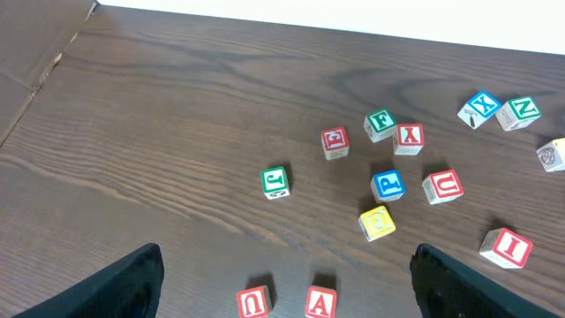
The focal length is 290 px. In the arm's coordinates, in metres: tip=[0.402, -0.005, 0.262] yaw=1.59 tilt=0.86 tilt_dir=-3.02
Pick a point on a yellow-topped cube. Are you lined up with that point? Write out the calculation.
Yellow-topped cube: pixel (375, 221)
Where the gripper would land if lowered vertically: (308, 274)
Offset right in the image ≈ 0.078 m
Offset up in the image ≈ 0.056 m
Image right, in the arm's axes = (cos(yaw), sin(yaw)) = (cos(1.59), sin(1.59)) = (-0.019, 1.000)
Image up, in the arm's axes = (-sin(yaw), cos(yaw)) = (-1.000, -0.019)
Move = offset right × image right + offset up × image up = 0.078 × (-0.019, 1.000) + 0.056 × (-1.000, -0.019) = (-0.057, 0.077) m
Target = tip + move = (0.402, -0.005) + (-0.057, 0.077) = (0.345, 0.072) m
Distance to move = √((-0.057)² + 0.077²) = 0.096 m
Lined up (within 0.02 m)? 0.096 ≥ 0.02, so no
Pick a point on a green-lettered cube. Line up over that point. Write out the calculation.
Green-lettered cube: pixel (274, 176)
Where the gripper would land if lowered vertically: (308, 274)
Offset right in the image ≈ -0.040 m
Offset up in the image ≈ 0.114 m
Image right, in the arm's axes = (cos(yaw), sin(yaw)) = (cos(1.59), sin(1.59)) = (-0.019, 1.000)
Image up, in the arm's axes = (-sin(yaw), cos(yaw)) = (-1.000, -0.019)
Move = offset right × image right + offset up × image up = -0.040 × (-0.019, 1.000) + 0.114 × (-1.000, -0.019) = (-0.113, -0.042) m
Target = tip + move = (0.402, -0.005) + (-0.113, -0.042) = (0.289, -0.047) m
Distance to move = √((-0.113)² + (-0.042)²) = 0.121 m
Lined up before moving (within 0.02 m)? 0.121 ≥ 0.02, so no
